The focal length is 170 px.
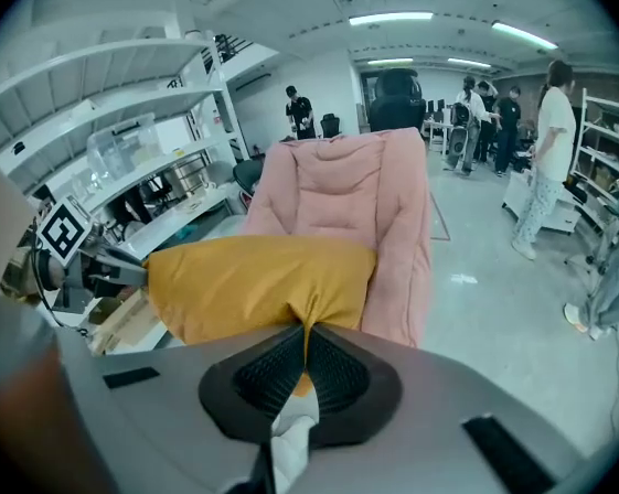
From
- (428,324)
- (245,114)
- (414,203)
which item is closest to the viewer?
(414,203)

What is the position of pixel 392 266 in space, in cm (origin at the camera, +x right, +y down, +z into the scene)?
(19.8, 4.8, 37.6)

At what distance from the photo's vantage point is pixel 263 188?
2.152 ft

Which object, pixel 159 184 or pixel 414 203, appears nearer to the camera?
pixel 414 203

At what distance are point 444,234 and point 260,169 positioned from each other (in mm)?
1658

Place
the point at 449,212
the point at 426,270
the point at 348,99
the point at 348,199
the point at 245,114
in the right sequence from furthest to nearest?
the point at 245,114 → the point at 348,99 → the point at 449,212 → the point at 348,199 → the point at 426,270

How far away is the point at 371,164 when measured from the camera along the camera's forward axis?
0.55 meters

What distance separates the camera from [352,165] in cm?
57.1

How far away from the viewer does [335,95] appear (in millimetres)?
3202

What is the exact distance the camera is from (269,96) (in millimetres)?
3463

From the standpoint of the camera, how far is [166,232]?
866mm

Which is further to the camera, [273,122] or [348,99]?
[273,122]

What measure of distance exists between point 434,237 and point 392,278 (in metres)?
1.21

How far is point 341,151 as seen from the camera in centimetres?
56.9

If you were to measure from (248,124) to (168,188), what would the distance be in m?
3.02

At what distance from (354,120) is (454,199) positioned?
3378 mm

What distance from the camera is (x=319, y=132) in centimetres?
391.4

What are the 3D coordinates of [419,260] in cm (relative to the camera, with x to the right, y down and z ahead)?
(26.6, 3.6, 36.1)

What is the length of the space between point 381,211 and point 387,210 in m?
0.04

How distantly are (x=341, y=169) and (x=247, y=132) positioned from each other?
526.8 cm

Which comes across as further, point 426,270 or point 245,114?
point 245,114

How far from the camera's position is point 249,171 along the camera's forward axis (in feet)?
3.73

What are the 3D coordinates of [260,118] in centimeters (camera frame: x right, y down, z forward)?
(-140.0, -368.4, 392.6)
